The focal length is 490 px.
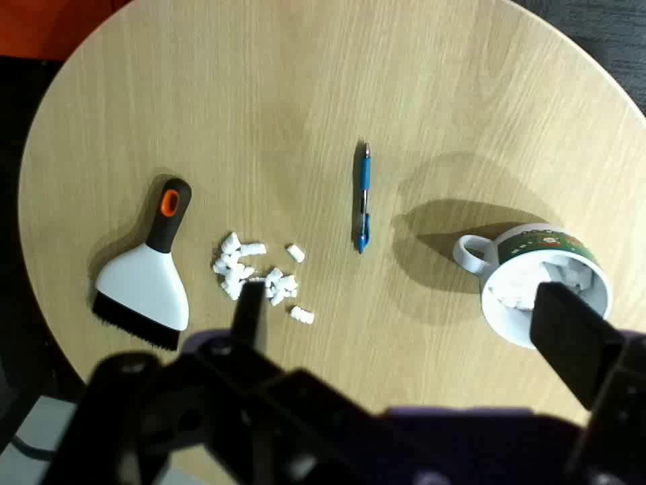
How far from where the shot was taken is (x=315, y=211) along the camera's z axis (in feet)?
1.984

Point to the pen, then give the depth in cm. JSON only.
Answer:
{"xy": [364, 186], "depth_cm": 57.3}

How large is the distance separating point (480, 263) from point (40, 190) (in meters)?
0.581

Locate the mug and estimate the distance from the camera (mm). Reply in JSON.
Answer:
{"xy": [550, 244], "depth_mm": 495}

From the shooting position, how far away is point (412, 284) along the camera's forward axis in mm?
632

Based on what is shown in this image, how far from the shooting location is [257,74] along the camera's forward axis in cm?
53.9

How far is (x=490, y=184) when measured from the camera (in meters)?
0.551

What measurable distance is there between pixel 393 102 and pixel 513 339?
0.284 metres

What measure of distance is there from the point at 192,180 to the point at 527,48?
39.7 centimetres

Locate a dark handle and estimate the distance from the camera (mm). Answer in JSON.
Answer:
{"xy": [169, 217], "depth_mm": 615}

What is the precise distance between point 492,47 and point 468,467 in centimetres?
48.5

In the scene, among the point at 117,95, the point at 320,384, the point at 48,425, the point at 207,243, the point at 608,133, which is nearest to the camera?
the point at 320,384

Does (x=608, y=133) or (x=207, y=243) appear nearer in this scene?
(x=608, y=133)

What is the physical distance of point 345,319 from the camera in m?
0.681

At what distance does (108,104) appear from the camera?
1.933 feet

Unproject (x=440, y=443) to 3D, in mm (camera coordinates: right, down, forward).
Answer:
(21, 35, 88)

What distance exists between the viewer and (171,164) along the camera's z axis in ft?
2.001

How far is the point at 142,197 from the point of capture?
2.110ft

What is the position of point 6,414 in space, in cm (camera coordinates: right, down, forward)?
(-96.3, 52.4, 146.8)

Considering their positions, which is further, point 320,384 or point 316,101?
point 316,101
